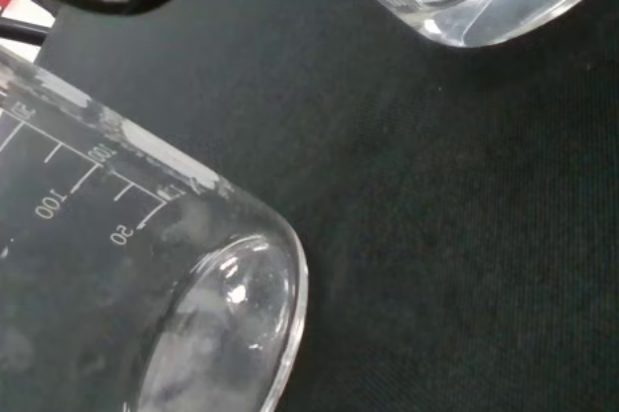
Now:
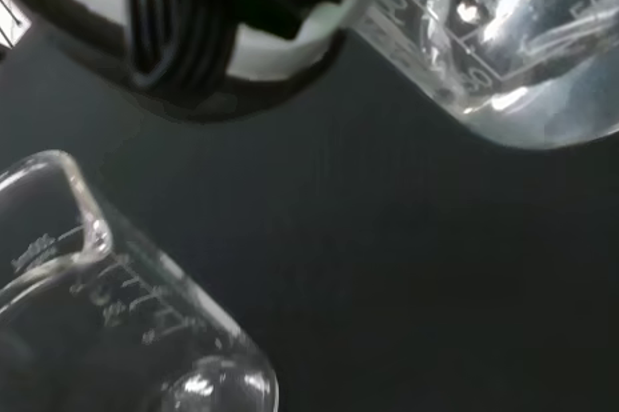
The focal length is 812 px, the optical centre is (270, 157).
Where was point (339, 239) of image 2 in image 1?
[371, 29]
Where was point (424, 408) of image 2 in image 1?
[536, 204]
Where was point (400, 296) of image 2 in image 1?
[468, 58]
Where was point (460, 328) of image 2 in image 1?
[577, 57]
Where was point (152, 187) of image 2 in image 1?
[161, 83]
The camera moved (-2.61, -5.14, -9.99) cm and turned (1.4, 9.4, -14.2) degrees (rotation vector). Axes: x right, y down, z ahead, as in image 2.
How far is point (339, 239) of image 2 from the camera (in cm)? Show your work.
In image 1: (371, 29)
Lens distortion: small
Corrected for the turn = (371, 29) rotated by (-1.4, -9.4, 14.2) degrees = (264, 62)
Shift in y = 62 - 239 = -177 px
Pixels from centre = 62 - 157 = -95 px
Depth = (focal length * move down - pixels from centre * move ahead) / shift = (812 * (-5.14) - (-95) * (-9.99)) / (-177) = (-4173.68 - 949.05) / (-177) = -5122.73 / (-177) = 28.9 cm
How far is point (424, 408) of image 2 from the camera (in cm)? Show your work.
In image 1: (536, 204)
Lens distortion: small
Corrected for the turn = (536, 204) rotated by (-1.4, -9.4, 14.2) degrees = (375, 267)
Shift in y = 267 - 408 = -141 px
Pixels from centre = 267 - 157 = 110 px
Depth = (focal length * move down - pixels from centre * move ahead) / shift = (812 * (-5.14) - 110 * (-9.99)) / (-141) = (-4173.68 - (-1098.9)) / (-141) = -3074.78 / (-141) = 21.8 cm
